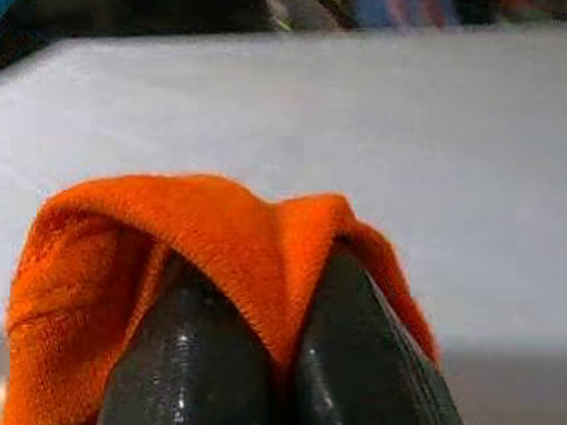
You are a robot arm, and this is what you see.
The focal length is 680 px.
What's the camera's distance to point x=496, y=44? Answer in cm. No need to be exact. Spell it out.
ninety-two centimetres
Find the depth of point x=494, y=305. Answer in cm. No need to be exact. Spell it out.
thirty-four centimetres
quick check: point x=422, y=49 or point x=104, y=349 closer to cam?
point x=104, y=349
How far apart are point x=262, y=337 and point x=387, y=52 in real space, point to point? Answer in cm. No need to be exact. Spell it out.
eighty-seven centimetres
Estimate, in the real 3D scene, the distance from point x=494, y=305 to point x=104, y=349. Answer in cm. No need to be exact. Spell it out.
twenty-nine centimetres
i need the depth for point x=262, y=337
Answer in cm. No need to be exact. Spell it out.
seven centimetres
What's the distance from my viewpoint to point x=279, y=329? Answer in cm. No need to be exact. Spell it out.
seven centimetres
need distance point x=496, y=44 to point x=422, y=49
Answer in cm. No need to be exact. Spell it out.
ten centimetres
